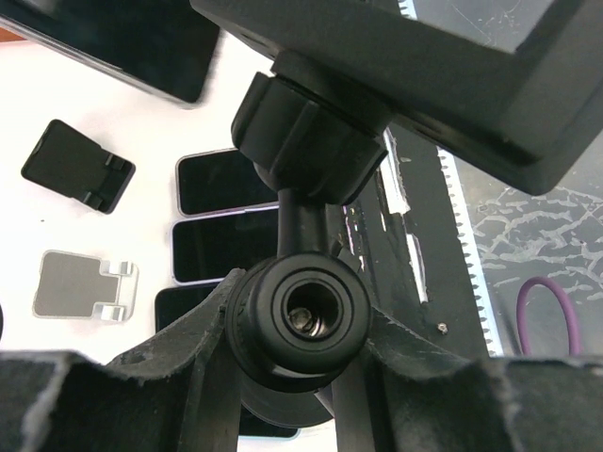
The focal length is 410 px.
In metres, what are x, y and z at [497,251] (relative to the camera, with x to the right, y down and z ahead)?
(0.201, 0.027, 0.420)

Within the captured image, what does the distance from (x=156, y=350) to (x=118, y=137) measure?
19.19 inches

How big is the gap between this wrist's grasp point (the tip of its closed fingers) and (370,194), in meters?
0.316

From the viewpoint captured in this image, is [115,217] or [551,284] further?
[115,217]

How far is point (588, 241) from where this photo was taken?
16.20 inches

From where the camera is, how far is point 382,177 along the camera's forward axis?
45.2cm

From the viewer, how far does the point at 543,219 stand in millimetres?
421

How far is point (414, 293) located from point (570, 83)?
0.367 metres

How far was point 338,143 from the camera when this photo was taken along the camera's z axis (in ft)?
0.347

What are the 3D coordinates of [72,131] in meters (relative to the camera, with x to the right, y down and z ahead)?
(-0.240, -0.099, 0.418)

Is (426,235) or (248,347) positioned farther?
(426,235)

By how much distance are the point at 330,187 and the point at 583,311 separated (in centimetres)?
40.3

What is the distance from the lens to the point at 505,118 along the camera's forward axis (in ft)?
0.244

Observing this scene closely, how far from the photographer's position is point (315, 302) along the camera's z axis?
0.090 m

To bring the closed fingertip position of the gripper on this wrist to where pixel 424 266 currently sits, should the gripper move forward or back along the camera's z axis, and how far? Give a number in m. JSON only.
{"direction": "forward", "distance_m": 0.275}

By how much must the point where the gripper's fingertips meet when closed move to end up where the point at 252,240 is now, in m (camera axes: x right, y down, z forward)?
(-0.048, -0.003, 0.296)

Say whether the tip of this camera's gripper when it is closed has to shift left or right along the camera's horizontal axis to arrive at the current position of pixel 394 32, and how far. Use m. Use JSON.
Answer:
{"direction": "right", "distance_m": 0.025}

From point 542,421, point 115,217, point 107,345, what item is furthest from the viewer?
point 115,217

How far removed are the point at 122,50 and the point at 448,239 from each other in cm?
34.1

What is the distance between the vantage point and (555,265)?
0.410 m

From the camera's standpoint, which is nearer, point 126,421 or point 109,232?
point 126,421

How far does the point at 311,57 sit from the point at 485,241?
38.0 cm

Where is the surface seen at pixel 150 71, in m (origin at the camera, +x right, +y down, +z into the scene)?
(-0.092, -0.094, 0.243)

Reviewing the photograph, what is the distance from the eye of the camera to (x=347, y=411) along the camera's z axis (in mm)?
106

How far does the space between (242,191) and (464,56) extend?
393 mm

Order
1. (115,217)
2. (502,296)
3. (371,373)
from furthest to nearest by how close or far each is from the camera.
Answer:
1. (115,217)
2. (502,296)
3. (371,373)

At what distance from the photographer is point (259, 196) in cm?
45.5
